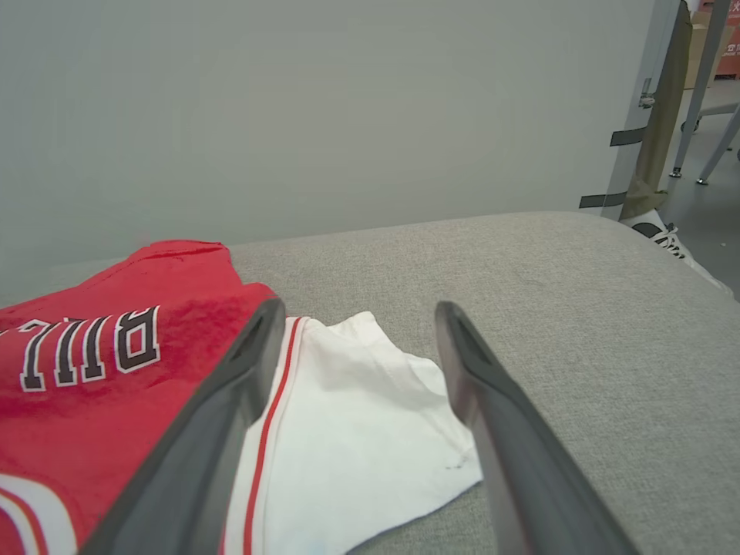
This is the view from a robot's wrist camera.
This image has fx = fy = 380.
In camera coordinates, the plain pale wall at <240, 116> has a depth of fifty-one centimetres.
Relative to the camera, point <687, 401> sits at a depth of twenty-one centimetres.
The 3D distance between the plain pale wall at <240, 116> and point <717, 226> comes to one hundred twenty-six centimetres.
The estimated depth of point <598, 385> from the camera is twenty-two centimetres.
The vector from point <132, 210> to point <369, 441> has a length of sixty centimetres.
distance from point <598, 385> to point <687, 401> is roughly five centimetres
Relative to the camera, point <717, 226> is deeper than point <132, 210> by forty-six centimetres.
